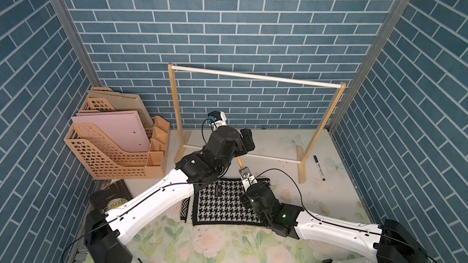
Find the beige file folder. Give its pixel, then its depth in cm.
(122, 102), 96.6 cm
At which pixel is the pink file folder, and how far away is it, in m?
(124, 131), 0.929 m
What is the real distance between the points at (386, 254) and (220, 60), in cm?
84.9
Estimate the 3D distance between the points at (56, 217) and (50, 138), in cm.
27.8
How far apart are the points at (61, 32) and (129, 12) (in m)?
0.26
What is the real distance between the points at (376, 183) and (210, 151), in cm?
79.9
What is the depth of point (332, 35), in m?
0.89
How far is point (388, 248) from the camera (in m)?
0.43
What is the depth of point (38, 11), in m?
0.71
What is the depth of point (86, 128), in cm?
89.3
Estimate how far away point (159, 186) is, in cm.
48.2
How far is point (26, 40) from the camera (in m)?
0.67
